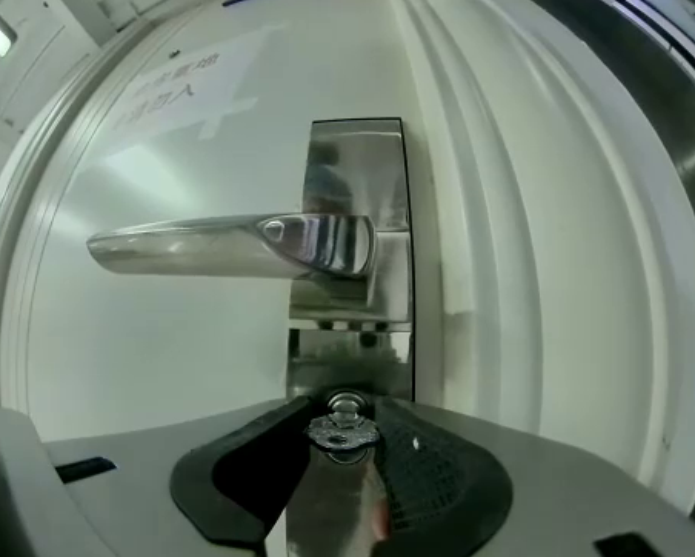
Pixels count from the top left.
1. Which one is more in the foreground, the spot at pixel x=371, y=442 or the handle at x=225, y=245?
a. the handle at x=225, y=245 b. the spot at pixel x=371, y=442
a.
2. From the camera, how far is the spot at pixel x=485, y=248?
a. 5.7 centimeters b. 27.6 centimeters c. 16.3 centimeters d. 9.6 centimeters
d.
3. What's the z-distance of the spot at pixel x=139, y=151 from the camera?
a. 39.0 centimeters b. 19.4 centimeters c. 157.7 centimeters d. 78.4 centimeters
b.
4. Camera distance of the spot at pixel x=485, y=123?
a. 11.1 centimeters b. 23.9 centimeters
a.
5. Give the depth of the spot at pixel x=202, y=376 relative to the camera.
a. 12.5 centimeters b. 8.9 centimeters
a.
